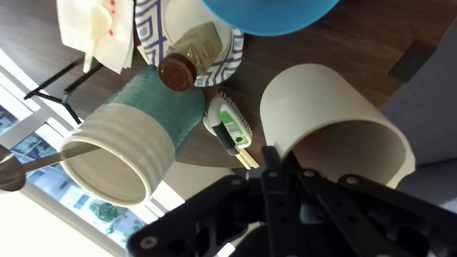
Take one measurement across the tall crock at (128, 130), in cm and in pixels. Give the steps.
Physical span ≈ 12.3 cm
Edges: (96, 109), (174, 160)
Span in the image = √((174 − 96)² + (160 − 109)²) = 93 px
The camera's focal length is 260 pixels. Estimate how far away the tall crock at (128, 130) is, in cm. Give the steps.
Distance from the camera = focal length × physical span / span in the image = 260 × 12.3 / 93 = 34.4 cm
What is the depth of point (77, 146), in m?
0.333
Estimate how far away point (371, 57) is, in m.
0.338
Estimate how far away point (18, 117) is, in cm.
102.9
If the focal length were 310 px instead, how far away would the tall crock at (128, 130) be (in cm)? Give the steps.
Distance from the camera = focal length × physical span / span in the image = 310 × 12.3 / 93 = 41.0 cm
